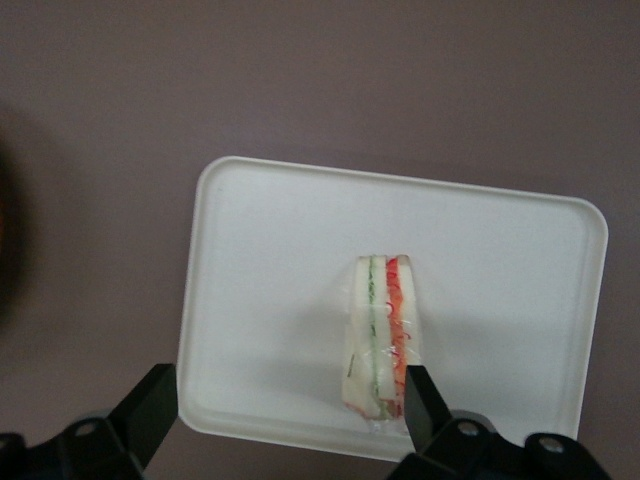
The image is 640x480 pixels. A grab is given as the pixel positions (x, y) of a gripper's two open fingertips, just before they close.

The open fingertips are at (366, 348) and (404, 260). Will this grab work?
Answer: No

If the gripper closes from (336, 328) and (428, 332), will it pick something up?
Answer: Yes

